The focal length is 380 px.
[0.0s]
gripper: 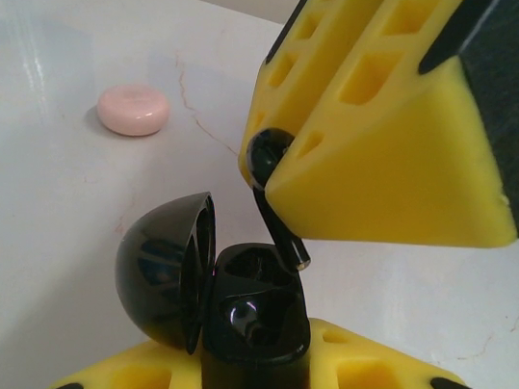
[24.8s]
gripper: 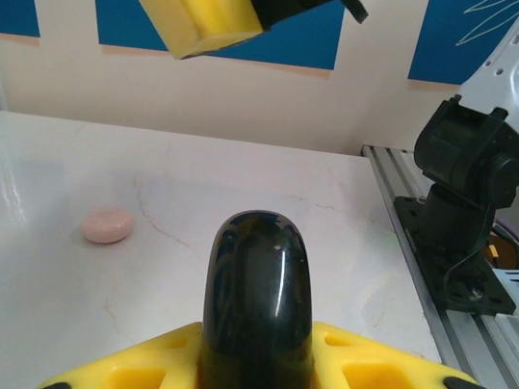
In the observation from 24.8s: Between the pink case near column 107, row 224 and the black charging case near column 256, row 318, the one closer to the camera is the black charging case.
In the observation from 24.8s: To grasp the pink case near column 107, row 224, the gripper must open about 4.9 centimeters.
